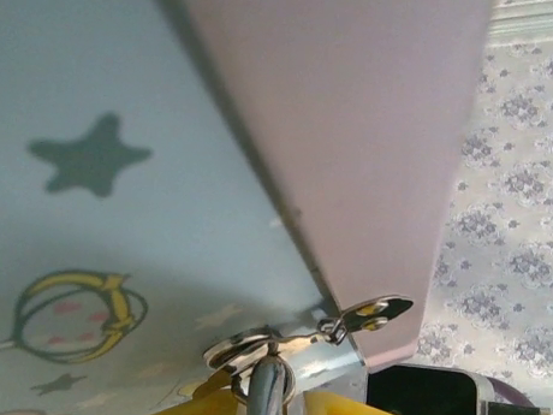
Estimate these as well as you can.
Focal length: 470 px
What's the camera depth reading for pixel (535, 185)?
67.3 centimeters.
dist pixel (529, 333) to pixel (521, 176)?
22.0 centimeters.
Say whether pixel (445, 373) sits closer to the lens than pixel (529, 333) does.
Yes.
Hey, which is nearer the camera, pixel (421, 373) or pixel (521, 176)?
Pixel (421, 373).
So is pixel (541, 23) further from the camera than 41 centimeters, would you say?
Yes.
